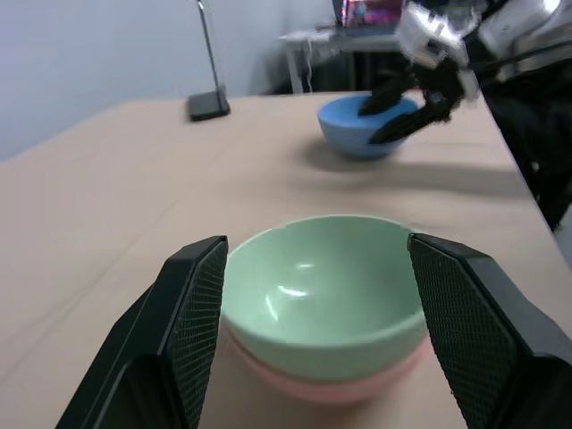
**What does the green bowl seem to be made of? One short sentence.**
It seems to be made of smooth, shiny plastic.

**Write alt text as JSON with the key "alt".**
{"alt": "Black gripper fingers around a pale green bowl stacked on a pink one, with another robot gripper at a blue bowl in the background"}

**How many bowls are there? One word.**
Three

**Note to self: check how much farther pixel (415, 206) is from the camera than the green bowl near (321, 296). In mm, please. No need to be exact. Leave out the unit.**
105

